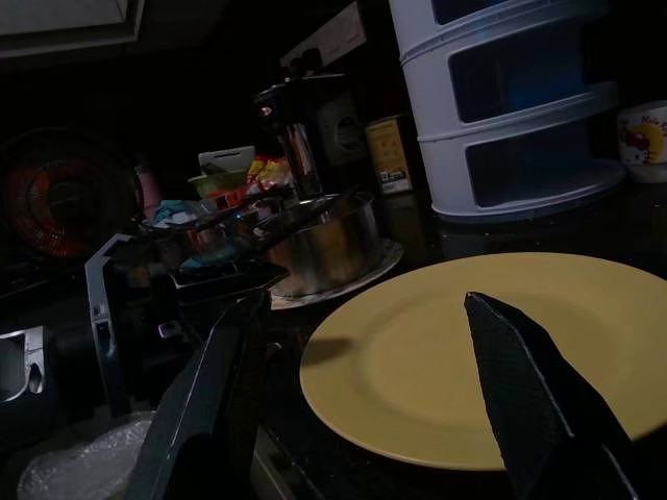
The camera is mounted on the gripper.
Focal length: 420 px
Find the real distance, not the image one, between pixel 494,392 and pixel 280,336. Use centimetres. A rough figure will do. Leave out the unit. 29
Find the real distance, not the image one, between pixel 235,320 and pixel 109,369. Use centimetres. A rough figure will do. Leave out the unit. 14
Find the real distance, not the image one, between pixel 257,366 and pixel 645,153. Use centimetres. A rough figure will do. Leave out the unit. 54
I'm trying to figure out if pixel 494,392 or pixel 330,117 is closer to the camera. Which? pixel 494,392
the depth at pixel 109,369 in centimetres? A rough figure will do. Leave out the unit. 20
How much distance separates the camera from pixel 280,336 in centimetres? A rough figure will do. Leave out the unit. 37
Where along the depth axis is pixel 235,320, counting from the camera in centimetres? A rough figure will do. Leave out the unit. 9
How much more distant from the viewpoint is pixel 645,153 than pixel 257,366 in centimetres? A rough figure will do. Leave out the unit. 38
